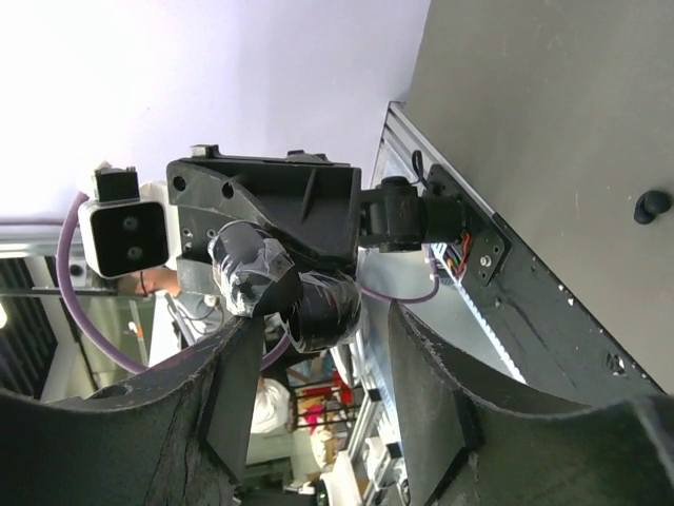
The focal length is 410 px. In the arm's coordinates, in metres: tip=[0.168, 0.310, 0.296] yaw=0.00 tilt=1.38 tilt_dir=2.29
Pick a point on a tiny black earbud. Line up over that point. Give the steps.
Tiny black earbud: at (654, 202)
Spot straight below the gripper: right of the image
Gap right in the image ≈ -0.077 m
Gap up in the image ≈ 0.054 m
Image right, in the arm's axes = (cos(yaw), sin(yaw)) = (cos(0.00), sin(0.00)) = (1.000, 0.000)
Image up, in the arm's axes = (-sin(yaw), cos(yaw)) = (0.000, 1.000)
Move = gap right × image right + gap up × image up = -0.077 × (1.000, 0.000) + 0.054 × (0.000, 1.000) = (-0.077, 0.054) m
Goal = tip + move = (0.168, 0.310) + (-0.077, 0.054) = (0.091, 0.364) m
Length of the move = √((-0.077)² + 0.054²) = 0.094 m
Already lined up (within 0.02 m)? 0.094 ≥ 0.02, so no
